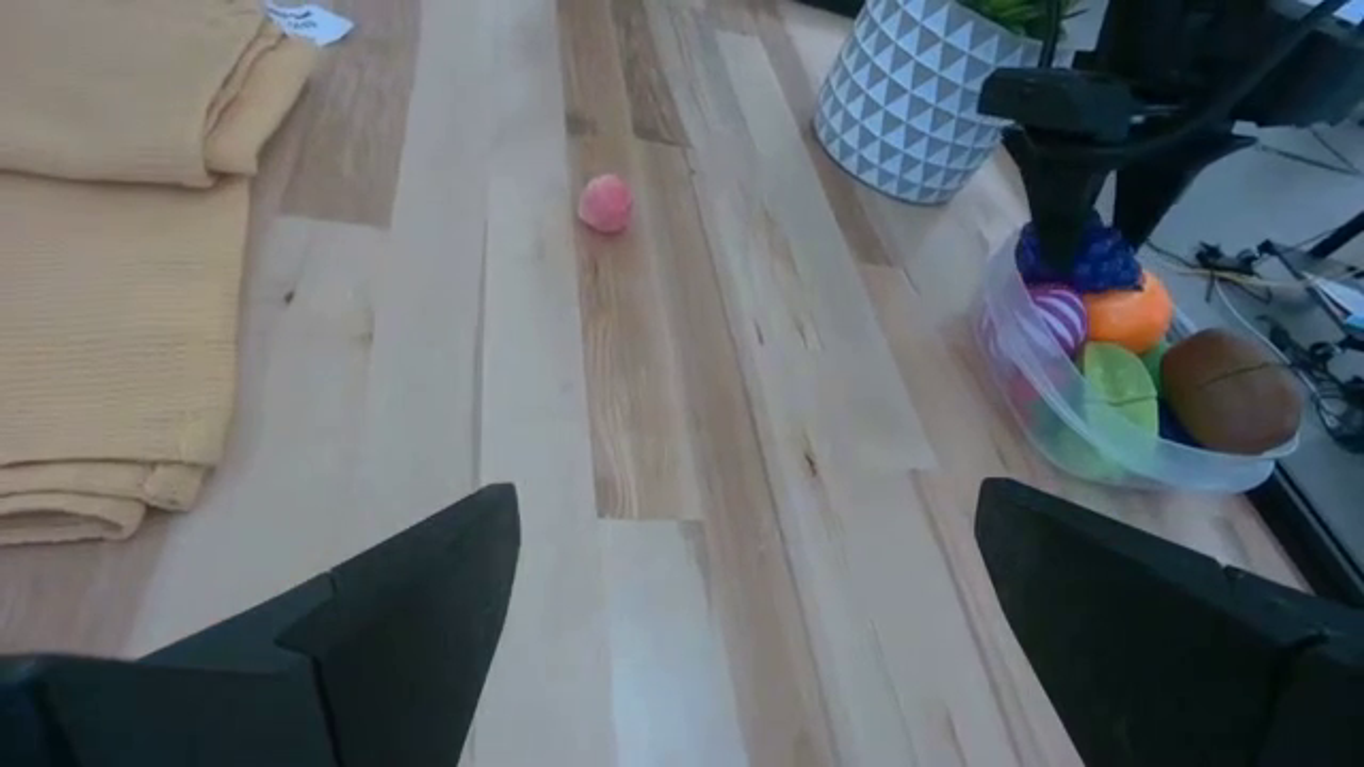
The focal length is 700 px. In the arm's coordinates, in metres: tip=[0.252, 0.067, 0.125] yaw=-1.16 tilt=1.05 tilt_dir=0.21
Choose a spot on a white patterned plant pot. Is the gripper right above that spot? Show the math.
White patterned plant pot: pixel (902, 131)
Spot straight below the gripper: (562, 713)
Error right in the image ~ 0.176 m
Error up in the image ~ 0.360 m
Image right, in the arm's axes = (cos(yaw), sin(yaw)) = (cos(-1.16), sin(-1.16)) = (0.399, -0.917)
Image up, in the arm's axes = (-sin(yaw), cos(yaw)) = (0.917, 0.399)
Move = error right * image right + error up * image up = 0.176 * (0.399, -0.917) + 0.360 * (0.917, 0.399) = (0.400, -0.018) m
Target = tip + move = (0.252, 0.067) + (0.400, -0.018) = (0.652, 0.049) m
Distance to move = sqrt(0.400**2 + (-0.018)**2) = 0.400 m
Lined up (within 0.02 m)? 0.400 >= 0.02, so no
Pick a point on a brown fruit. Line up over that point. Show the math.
Brown fruit: pixel (1228, 386)
Spot straight below the gripper: (562, 713)
Error right in the image ~ 0.301 m
Error up in the image ~ 0.158 m
Image right, in the arm's axes = (cos(yaw), sin(yaw)) = (cos(-1.16), sin(-1.16)) = (0.399, -0.917)
Image up, in the arm's axes = (-sin(yaw), cos(yaw)) = (0.917, 0.399)
Move = error right * image right + error up * image up = 0.301 * (0.399, -0.917) + 0.158 * (0.917, 0.399) = (0.265, -0.213) m
Target = tip + move = (0.252, 0.067) + (0.265, -0.213) = (0.517, -0.146) m
Distance to move = sqrt(0.265**2 + (-0.213)**2) = 0.340 m
Lined up before moving (within 0.02 m)? 0.340 >= 0.02, so no
